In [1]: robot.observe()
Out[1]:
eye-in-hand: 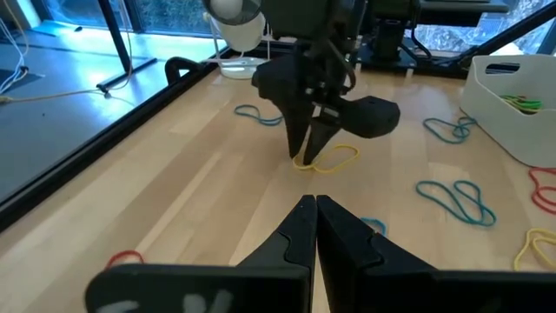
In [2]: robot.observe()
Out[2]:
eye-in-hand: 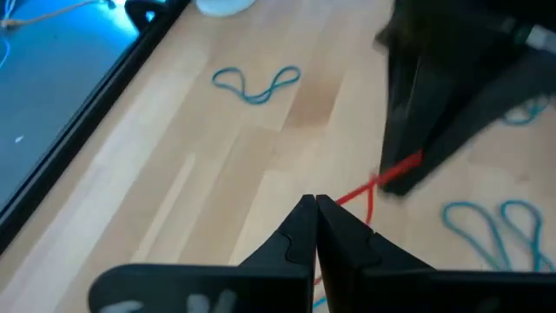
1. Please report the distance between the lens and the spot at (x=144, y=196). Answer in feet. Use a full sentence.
From the look of it, the spot at (x=144, y=196) is 1.0 ft from the camera.
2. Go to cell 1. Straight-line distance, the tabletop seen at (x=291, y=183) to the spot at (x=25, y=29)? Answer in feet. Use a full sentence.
The distance from the tabletop seen at (x=291, y=183) to the spot at (x=25, y=29) is 17.9 ft.
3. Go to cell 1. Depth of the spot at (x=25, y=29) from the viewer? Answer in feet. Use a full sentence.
The distance between the lens and the spot at (x=25, y=29) is 13.0 ft.
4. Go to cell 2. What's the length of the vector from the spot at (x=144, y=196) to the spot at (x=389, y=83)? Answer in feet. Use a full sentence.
The 3D distance between the spot at (x=144, y=196) and the spot at (x=389, y=83) comes to 0.9 ft.
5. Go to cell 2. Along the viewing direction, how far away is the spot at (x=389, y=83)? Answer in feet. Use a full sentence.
Along the camera's viewing axis, the spot at (x=389, y=83) is 0.5 ft out.
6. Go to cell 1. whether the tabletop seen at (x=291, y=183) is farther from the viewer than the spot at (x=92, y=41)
Nope.
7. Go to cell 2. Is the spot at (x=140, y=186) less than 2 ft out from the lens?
Yep.
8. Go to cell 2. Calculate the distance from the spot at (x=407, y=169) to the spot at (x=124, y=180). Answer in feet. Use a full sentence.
The distance separating the spot at (x=407, y=169) and the spot at (x=124, y=180) is roughly 1.0 ft.
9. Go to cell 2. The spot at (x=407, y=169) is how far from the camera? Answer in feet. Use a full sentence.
Along the camera's viewing axis, the spot at (x=407, y=169) is 0.4 ft out.
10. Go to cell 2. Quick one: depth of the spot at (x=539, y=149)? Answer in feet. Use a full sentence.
From where the picture was taken, the spot at (x=539, y=149) is about 0.9 ft away.
